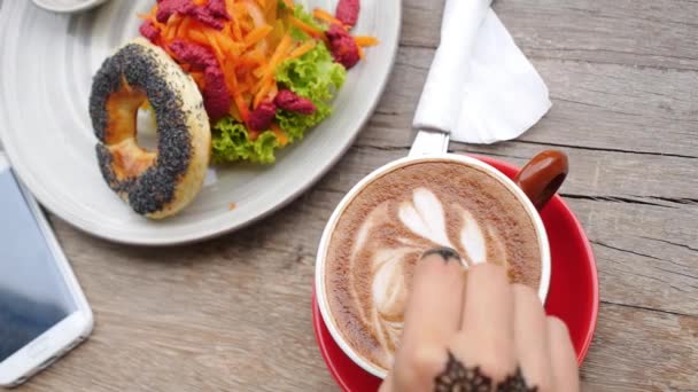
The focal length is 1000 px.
Roughly how long would you say the poppy seed bagel at 175,130 is? Answer in inches.
3.5 in.
Could you estimate how far the green lettuce leaf at 295,125 is from the camera? Answer in inches.
20.1 in.
